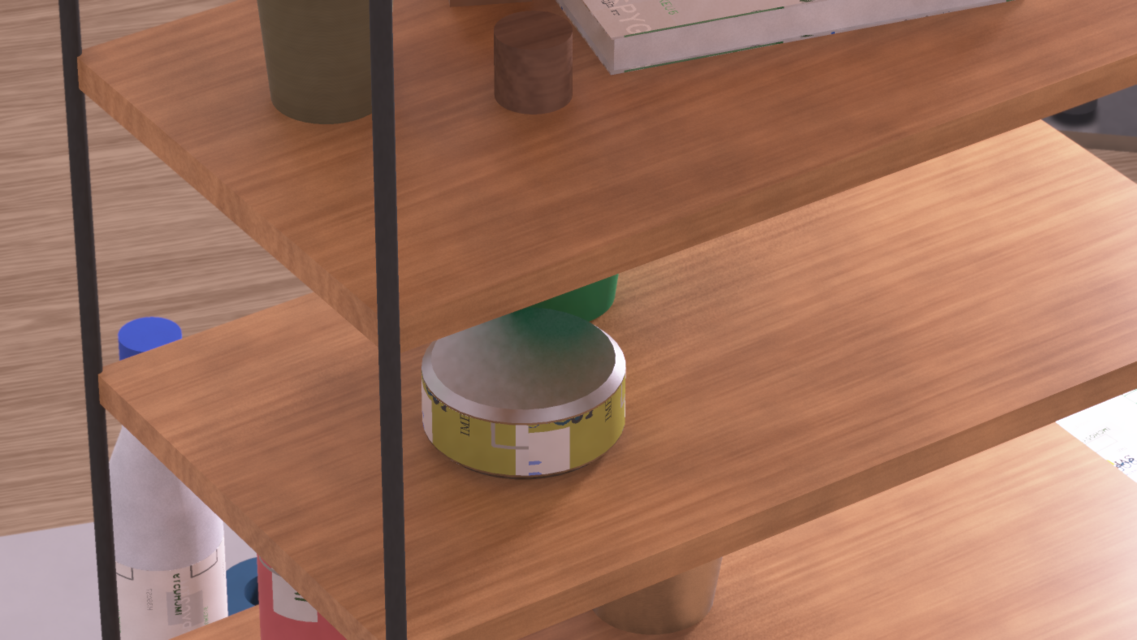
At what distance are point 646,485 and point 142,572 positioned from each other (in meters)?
0.40

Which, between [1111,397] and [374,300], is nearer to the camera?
[374,300]

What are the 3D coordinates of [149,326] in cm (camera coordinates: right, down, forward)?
(-19.8, 0.3, 221.0)

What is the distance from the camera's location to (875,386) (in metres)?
1.99

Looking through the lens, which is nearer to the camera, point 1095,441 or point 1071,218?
point 1071,218

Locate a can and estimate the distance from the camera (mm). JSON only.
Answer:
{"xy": [525, 395], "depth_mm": 1925}

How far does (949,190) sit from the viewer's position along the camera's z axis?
2126mm

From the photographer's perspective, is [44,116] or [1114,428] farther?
[44,116]

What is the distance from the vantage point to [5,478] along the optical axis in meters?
3.83

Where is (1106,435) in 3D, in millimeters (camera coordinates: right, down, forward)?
(286, 62, 2492)

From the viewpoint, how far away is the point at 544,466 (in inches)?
75.90

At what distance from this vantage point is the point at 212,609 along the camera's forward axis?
2.27m

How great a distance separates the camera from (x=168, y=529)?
2.23 metres

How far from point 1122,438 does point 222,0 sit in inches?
84.00

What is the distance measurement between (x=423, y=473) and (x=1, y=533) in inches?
73.67

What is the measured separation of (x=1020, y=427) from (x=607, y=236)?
26.8 cm

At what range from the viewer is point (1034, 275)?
6.778 ft

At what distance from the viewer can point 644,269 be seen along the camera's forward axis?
2070mm
